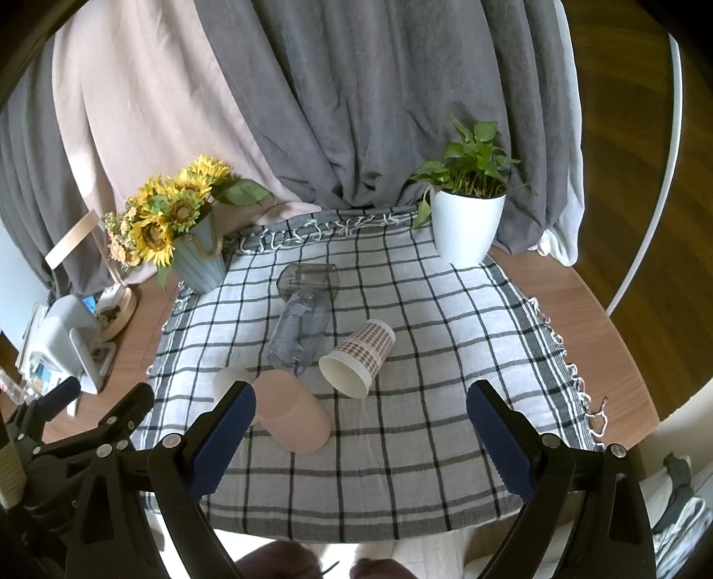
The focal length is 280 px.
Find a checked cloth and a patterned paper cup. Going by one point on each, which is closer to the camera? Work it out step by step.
Checked cloth: at (402, 467), depth: about 27.9 cm
Patterned paper cup: at (352, 366), depth: about 30.8 cm
Comparison: 27.9 < 30.8
Closer: checked cloth
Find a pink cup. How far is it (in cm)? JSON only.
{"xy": [288, 411], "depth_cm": 23.8}
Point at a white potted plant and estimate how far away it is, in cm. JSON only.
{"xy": [469, 188], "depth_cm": 43.5}
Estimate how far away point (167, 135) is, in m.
0.406
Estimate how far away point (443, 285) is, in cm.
47.8
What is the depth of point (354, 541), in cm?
22.0
